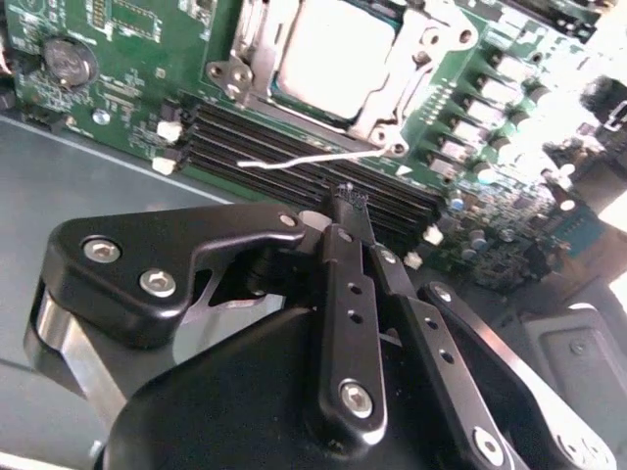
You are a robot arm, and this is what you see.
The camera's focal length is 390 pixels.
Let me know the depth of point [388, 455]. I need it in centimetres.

6.5 centimetres

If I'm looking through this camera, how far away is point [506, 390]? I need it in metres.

0.093 metres

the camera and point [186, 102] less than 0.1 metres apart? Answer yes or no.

No

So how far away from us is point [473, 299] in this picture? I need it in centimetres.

23.7 centimetres

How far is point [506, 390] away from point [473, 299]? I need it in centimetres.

15.3 centimetres

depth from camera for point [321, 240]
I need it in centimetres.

11.7 centimetres

